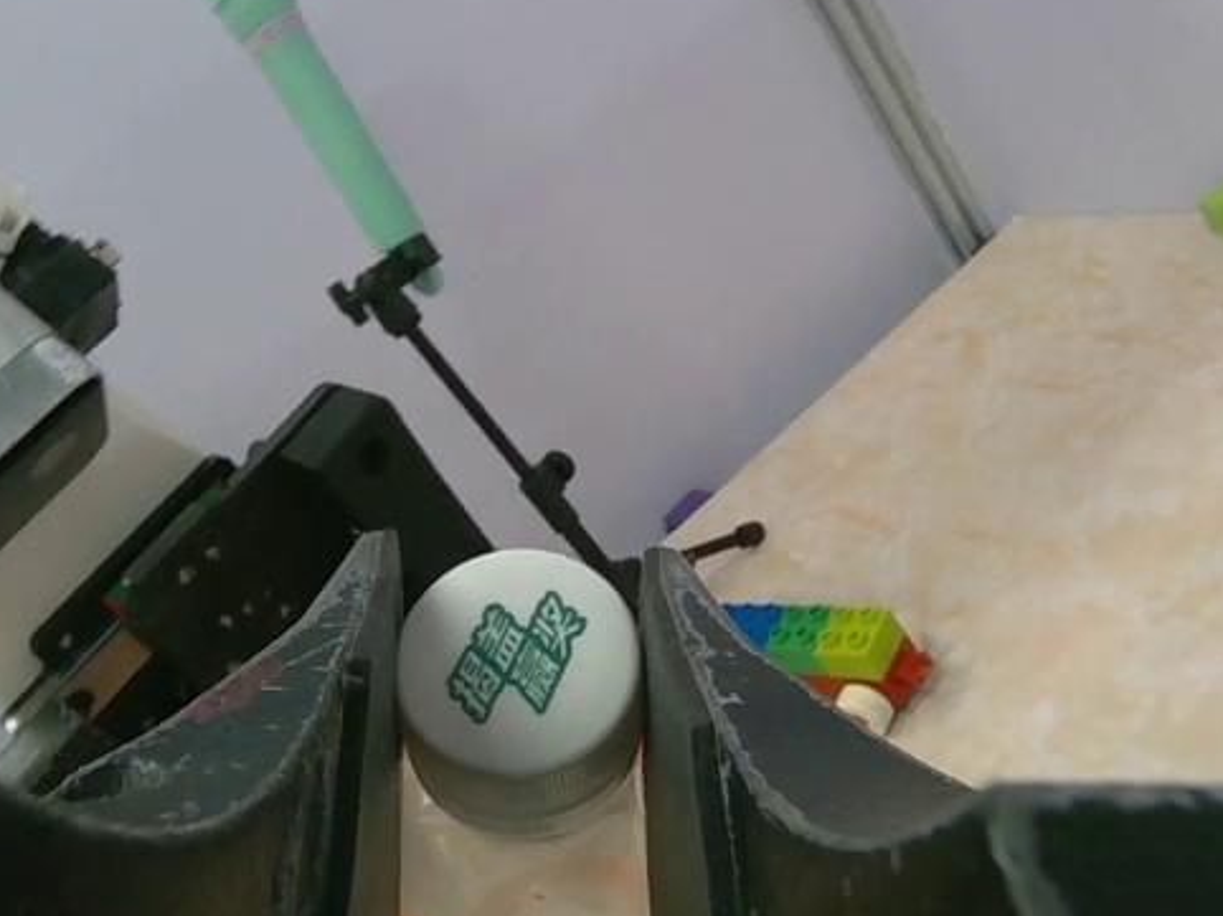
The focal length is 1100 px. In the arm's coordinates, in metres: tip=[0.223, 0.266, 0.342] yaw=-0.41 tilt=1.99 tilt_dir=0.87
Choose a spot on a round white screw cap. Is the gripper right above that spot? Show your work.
Round white screw cap: at (518, 676)
Spot straight below the gripper: below the picture
Error right in the picture ~ -0.001 m
Error up in the picture ~ -0.028 m, after correcting for the viewing angle (in raw pixels, the point is above the landing spot)
Picture right, in the arm's axes = (cos(yaw), sin(yaw)) = (cos(-0.41), sin(-0.41)) = (0.917, -0.399)
Picture up, in the arm's axes = (-sin(yaw), cos(yaw)) = (0.399, 0.917)
Move = error right * picture right + error up * picture up = -0.001 * (0.917, -0.399) + (-0.028) * (0.399, 0.917) = (-0.012, -0.025) m
Goal = tip + move = (0.223, 0.266) + (-0.012, -0.025) = (0.211, 0.241) m
Distance to move = sqrt((-0.012)**2 + (-0.025)**2) = 0.028 m
Lined up (within 0.02 m)? 0.028 >= 0.02, so no
